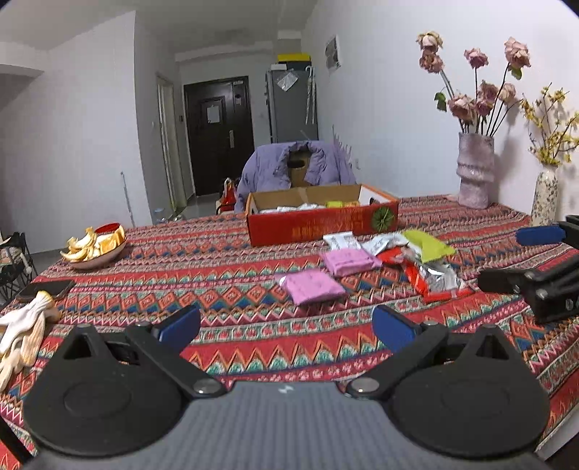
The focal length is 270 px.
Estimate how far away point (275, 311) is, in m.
0.351
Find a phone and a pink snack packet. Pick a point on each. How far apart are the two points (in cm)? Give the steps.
Phone: pixel (57, 289), depth ≈ 39.6 cm
Pink snack packet: pixel (344, 261), depth ≈ 42.6 cm
Gap across the image ≈ 56.6 cm
Depth gap = 42.6 − 39.6 = 3.0 cm
Straight-line distance = √(gap across the image² + depth gap²) = √(56.6² + 3.0²) = 56.7 cm
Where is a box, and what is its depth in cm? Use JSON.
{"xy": [376, 213], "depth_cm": 55.2}
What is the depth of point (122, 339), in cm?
8.1
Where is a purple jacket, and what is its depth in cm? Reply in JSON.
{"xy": [264, 172], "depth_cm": 136.4}
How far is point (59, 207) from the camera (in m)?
2.400
